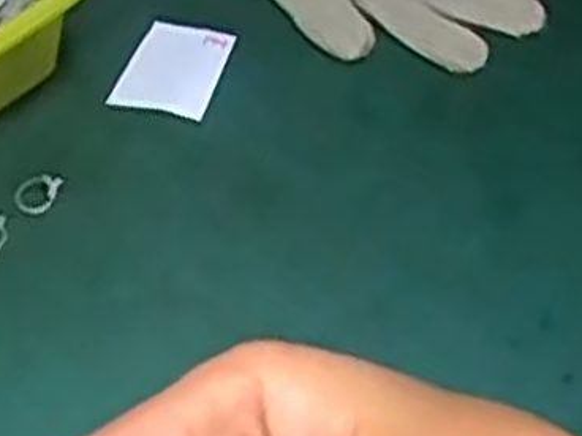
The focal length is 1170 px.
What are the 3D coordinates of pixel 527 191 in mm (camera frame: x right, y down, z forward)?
(120, -13, 586)

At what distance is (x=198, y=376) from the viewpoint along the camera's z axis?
8.57 inches

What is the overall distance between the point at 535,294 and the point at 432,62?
17.7cm

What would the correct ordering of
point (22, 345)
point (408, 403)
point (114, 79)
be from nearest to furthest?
point (408, 403), point (22, 345), point (114, 79)

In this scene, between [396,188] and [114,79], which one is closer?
[396,188]

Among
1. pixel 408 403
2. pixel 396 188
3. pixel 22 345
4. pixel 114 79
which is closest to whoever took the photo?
pixel 408 403

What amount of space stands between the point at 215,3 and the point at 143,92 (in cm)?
9.1

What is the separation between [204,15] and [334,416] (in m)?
0.51

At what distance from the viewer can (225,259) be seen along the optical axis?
56.2 cm

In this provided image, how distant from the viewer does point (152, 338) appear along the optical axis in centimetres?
53.8

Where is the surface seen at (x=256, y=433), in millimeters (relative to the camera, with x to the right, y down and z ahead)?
(-6, 39, 215)

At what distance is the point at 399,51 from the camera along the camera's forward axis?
0.67 meters

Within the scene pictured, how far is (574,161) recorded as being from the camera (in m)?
0.59

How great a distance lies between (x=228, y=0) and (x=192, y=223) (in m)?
0.18

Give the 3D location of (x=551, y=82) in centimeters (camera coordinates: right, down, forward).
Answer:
(14.7, -7.6, 65.1)

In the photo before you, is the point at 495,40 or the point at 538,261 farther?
the point at 495,40

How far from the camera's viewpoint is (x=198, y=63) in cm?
66.5

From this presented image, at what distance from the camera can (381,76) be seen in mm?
661

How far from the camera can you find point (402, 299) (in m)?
0.55

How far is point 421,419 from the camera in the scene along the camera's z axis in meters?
0.21

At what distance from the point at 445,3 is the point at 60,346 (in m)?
0.31

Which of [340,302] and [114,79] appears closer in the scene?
[340,302]
